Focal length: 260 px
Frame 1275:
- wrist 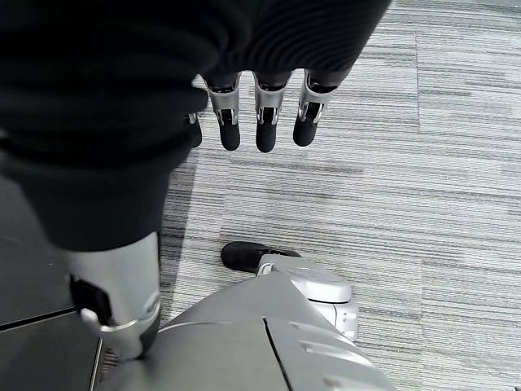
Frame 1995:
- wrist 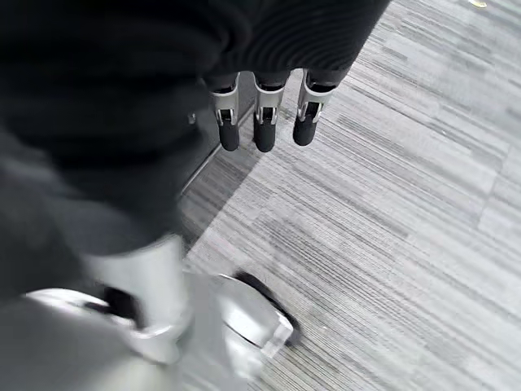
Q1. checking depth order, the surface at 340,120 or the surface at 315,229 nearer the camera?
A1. surface at 315,229

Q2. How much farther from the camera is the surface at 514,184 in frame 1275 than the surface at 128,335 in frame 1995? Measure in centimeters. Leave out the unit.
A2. 41.9

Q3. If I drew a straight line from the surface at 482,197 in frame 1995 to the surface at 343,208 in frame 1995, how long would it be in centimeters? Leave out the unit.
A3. 34.5

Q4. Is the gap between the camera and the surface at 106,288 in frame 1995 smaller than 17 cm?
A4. yes

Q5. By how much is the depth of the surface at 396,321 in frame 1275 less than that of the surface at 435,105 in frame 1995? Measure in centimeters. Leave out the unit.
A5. 18.8

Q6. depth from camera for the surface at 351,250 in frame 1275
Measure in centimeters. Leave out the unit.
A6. 57.2

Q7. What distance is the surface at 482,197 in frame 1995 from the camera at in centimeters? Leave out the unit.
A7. 63.6

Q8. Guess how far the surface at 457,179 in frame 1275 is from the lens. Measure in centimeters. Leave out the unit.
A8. 58.5

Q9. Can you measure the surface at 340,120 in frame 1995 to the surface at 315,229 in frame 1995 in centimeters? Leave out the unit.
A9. 32.2

